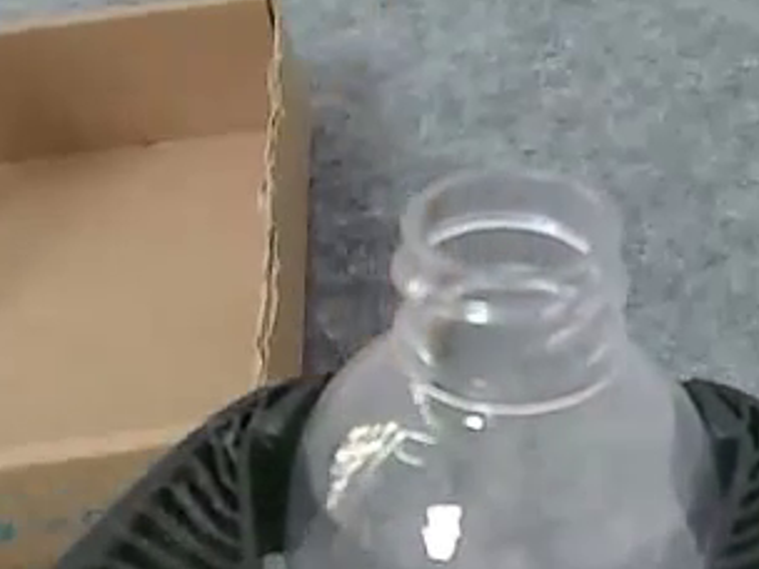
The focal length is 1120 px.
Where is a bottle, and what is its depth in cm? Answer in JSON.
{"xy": [503, 485], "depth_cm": 10.4}
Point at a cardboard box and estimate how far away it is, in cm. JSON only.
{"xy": [126, 148], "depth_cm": 39.1}
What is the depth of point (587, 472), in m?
0.10
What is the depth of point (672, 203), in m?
0.35
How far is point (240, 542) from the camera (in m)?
0.10
